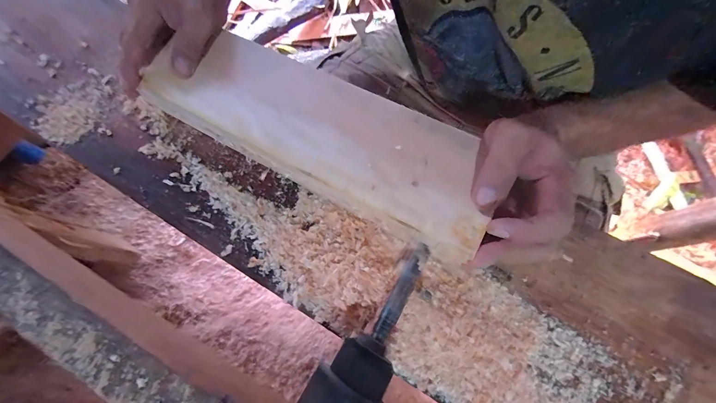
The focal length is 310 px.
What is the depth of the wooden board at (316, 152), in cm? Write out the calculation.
Edge pixels: (162, 49), (488, 221)
Actual span ≈ 37.2 cm
Span in pixels = √((488 - 162)² + (221 - 49)²) = 369 px
Distance from the camera = focal length · actual span / span in pixels = 310 · 37.2 / 369 = 31.3 cm
